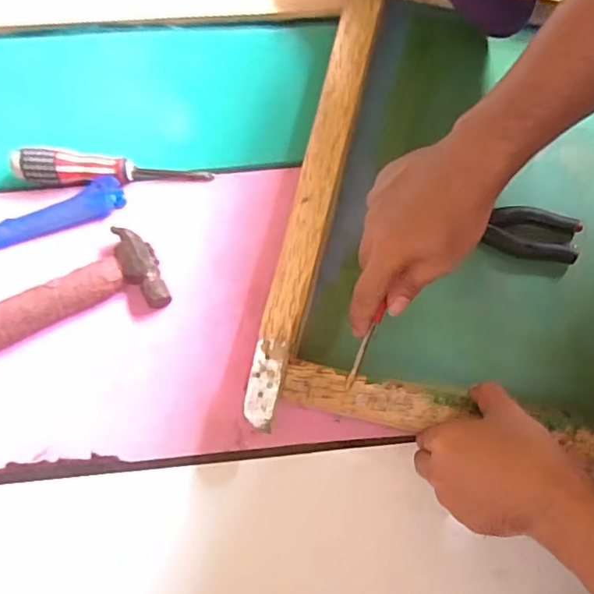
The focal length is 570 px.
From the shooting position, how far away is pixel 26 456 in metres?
0.517

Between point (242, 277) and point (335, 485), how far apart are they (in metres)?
0.214

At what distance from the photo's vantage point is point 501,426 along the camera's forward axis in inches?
15.41

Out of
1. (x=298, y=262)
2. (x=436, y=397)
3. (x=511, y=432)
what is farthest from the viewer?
(x=298, y=262)

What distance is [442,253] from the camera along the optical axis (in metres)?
0.421

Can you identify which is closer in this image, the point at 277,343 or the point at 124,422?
the point at 277,343

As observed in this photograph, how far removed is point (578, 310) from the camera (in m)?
0.504

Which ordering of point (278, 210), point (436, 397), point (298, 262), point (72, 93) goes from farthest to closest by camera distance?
1. point (72, 93)
2. point (278, 210)
3. point (298, 262)
4. point (436, 397)

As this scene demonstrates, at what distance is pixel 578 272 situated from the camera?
51.0 cm

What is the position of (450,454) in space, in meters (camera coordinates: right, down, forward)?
(0.110, 0.113, 0.385)

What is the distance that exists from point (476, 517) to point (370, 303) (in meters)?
0.180

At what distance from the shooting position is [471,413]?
447mm

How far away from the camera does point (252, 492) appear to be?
0.489 metres

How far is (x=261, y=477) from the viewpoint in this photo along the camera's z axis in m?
0.490

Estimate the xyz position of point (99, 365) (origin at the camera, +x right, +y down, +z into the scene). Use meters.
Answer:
(-0.174, 0.065, 0.539)

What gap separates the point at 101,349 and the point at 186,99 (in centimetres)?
27.0

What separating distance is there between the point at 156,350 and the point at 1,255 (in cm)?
17.1

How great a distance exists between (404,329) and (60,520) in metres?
0.345

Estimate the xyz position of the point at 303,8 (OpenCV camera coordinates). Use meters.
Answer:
(0.013, -0.293, 0.646)

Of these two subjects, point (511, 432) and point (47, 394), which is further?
point (47, 394)

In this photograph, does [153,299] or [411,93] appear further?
[411,93]

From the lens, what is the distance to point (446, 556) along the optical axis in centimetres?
44.9

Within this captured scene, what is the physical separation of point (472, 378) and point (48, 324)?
38.5cm
